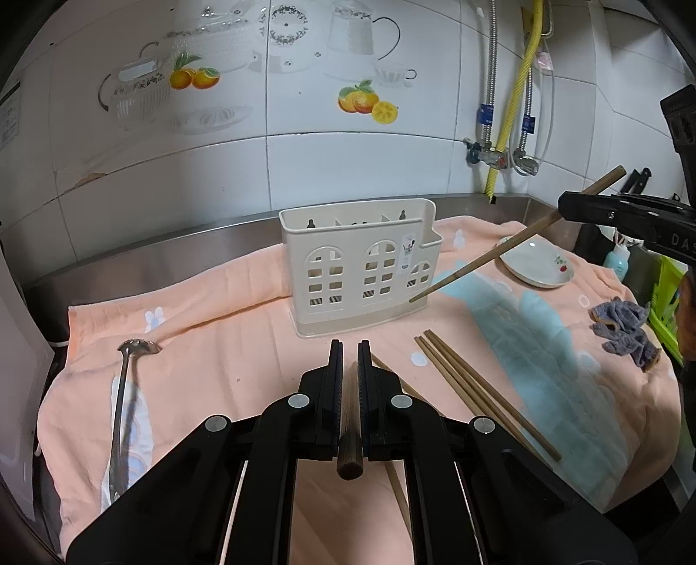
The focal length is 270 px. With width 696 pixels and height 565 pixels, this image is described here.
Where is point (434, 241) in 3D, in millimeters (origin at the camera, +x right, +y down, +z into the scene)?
(101, -47, 311)

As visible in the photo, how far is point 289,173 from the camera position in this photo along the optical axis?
13.40 inches

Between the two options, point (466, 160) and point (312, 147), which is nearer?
point (312, 147)

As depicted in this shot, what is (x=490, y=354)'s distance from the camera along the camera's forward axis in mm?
298

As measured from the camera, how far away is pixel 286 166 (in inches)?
13.09

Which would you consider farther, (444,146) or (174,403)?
(444,146)

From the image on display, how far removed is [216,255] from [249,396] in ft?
0.621

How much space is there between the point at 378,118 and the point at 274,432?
40.3cm

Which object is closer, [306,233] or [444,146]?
[306,233]

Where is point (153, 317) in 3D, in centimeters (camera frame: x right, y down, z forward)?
(-27.8, 5.2, 30.0)

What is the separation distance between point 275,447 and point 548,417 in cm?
30.8

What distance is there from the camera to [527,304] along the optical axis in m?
0.381

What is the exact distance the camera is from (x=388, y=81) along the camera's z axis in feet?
1.031

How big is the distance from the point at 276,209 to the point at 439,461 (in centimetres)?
36.4

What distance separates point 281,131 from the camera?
303 mm

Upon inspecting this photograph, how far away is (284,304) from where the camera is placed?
363 mm

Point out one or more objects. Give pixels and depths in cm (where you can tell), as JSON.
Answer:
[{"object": "yellow hose", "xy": [519, 99], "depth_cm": 35.3}, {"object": "cream utensil caddy", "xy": [361, 271], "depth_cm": 28.7}, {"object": "peach towel", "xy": [226, 347], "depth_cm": 28.9}, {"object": "crumpled grey cloth", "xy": [624, 330]}, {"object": "slotted metal ladle", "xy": [119, 408]}, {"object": "worktop", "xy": [165, 257], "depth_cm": 29.3}]

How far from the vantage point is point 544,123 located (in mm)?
453
